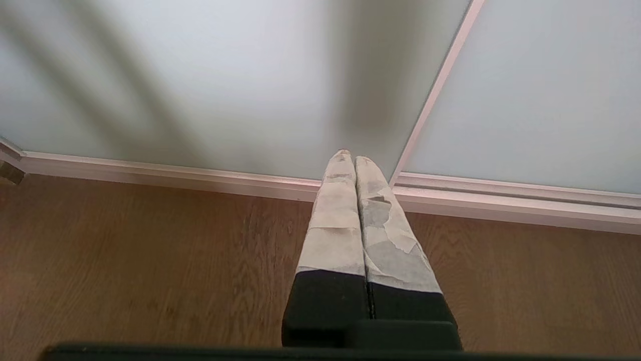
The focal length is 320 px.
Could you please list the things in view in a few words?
Taped gripper fingers, frosted panels, pale frames, brown wood-grain surface
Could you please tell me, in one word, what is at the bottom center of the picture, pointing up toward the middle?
Gripper
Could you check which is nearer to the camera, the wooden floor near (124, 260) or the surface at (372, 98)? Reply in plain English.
Of the wooden floor near (124, 260) and the surface at (372, 98), nearest the camera position is the surface at (372, 98).
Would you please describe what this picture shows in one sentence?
A closed black gripper with worn, whitish-taped fingertips is seen above a brown wood-grain surface, in front of pale frosted panels with light pinkish frames.
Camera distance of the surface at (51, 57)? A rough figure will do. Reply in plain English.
Relative to the camera, the surface at (51, 57) sits at a depth of 42 cm.
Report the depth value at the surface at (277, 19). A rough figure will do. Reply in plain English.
The z-distance from the camera to the surface at (277, 19) is 33 cm.
